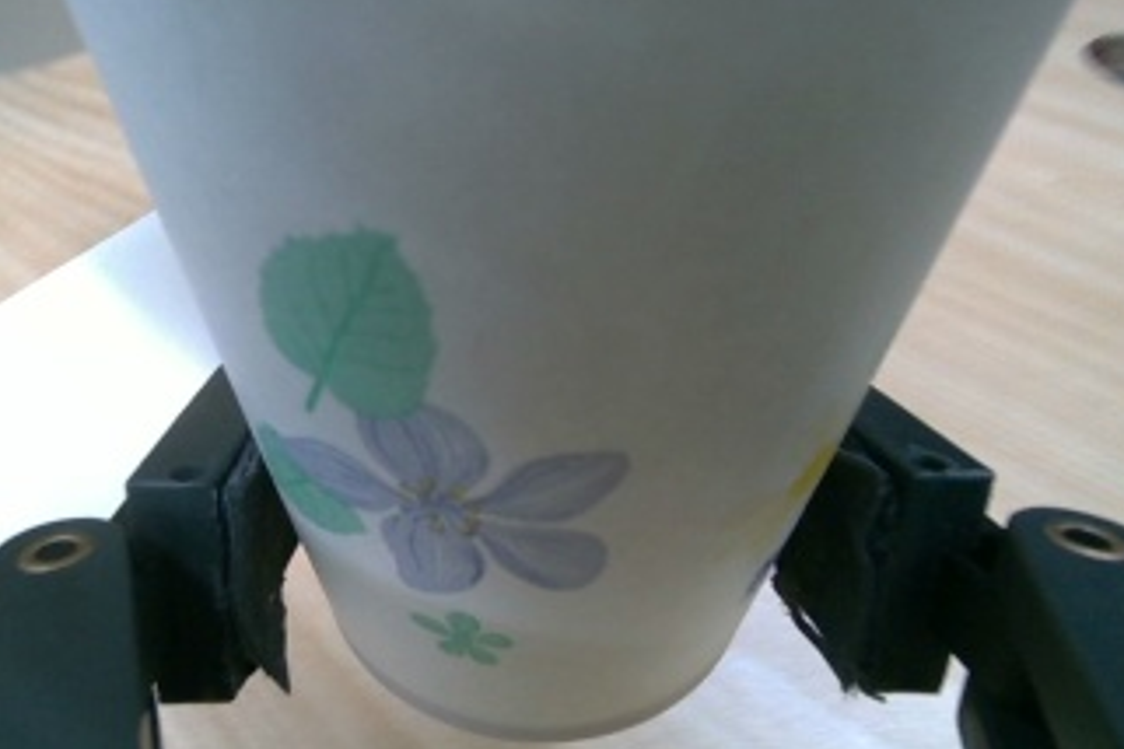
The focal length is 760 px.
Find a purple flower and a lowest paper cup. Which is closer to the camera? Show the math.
Purple flower: at (449, 526), depth ≈ 5.9 cm
Lowest paper cup: at (565, 155), depth ≈ 3.6 cm
Depths: 3.6 < 5.9
Answer: lowest paper cup
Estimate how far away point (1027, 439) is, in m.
0.17
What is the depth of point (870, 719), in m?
0.14
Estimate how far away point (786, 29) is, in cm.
3.2
